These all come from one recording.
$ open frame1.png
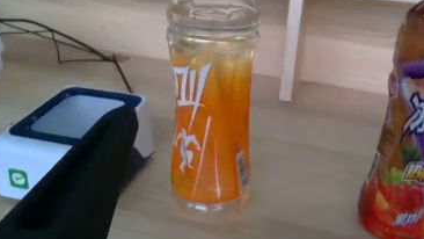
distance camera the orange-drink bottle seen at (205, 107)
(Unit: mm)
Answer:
282
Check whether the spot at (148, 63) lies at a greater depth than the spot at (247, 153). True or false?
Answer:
true
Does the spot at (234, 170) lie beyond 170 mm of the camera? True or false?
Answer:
true
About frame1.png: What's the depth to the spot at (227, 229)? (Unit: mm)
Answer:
324
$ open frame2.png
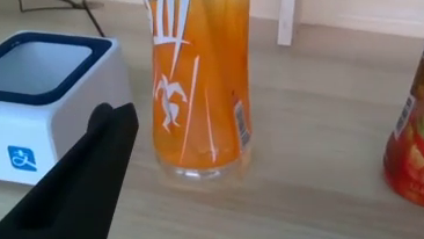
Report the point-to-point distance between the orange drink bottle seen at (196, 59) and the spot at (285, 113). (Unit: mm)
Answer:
159
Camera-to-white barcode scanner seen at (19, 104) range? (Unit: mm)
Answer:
255
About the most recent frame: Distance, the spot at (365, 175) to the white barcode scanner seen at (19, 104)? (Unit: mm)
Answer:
244
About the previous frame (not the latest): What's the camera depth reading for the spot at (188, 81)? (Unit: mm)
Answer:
276
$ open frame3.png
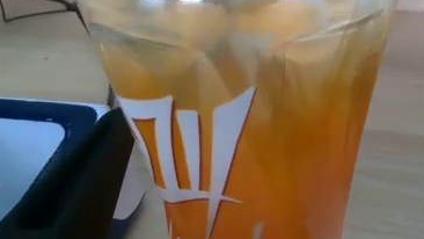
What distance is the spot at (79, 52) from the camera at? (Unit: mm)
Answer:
406
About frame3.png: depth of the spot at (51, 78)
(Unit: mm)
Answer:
370
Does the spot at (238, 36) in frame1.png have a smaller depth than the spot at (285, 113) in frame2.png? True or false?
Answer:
true
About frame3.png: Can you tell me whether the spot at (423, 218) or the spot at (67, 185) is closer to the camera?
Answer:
spot at (67, 185)
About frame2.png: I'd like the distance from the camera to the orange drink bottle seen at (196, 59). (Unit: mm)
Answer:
217
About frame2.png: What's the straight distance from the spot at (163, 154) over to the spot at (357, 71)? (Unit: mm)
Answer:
264
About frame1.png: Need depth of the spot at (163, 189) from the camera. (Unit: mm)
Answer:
373
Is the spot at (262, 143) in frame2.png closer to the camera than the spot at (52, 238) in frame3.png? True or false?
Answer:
false
